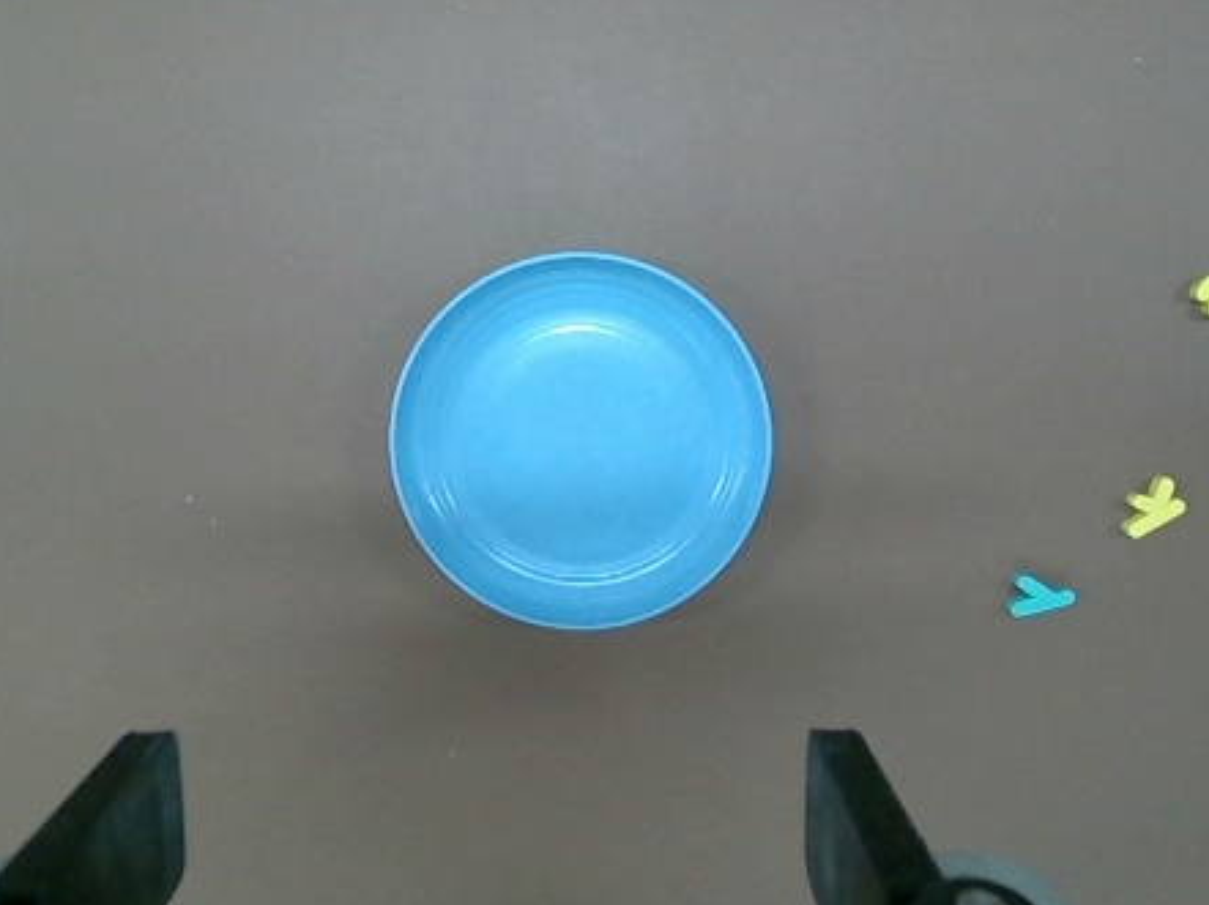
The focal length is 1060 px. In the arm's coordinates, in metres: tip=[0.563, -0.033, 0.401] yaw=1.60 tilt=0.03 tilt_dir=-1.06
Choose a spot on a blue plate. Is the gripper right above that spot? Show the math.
Blue plate: pixel (583, 430)
Going straight down, the gripper lands at: (566, 393)
Offset right in the picture ≈ 0.008 m
Offset up in the picture ≈ -0.020 m
Picture right, in the arm's axes = (cos(yaw), sin(yaw)) = (cos(1.60), sin(1.60)) = (-0.029, 1.000)
Picture up, in the arm's axes = (-sin(yaw), cos(yaw)) = (-1.000, -0.029)
Move = offset right × picture right + offset up × picture up = 0.008 × (-0.029, 1.000) + (-0.020) × (-1.000, -0.029) = (0.020, 0.009) m
New position = tip + move = (0.563, -0.033) + (0.020, 0.009) = (0.583, -0.024) m
Length of the move = √(0.020² + 0.009²) = 0.022 m
Lined up (within 0.02 m)? 0.022 ≥ 0.02, so no
